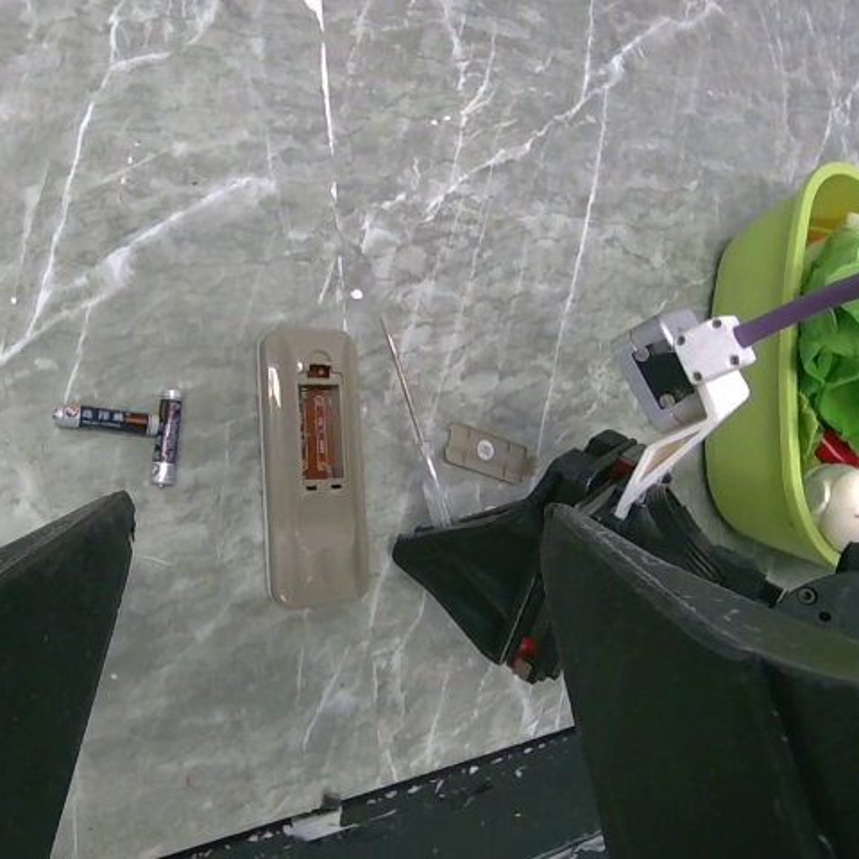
Q: The battery seen at (170, 401) vs. the lime-green bowl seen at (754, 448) — which is nearer the gripper? Reply in plain English.
A: The answer is the battery.
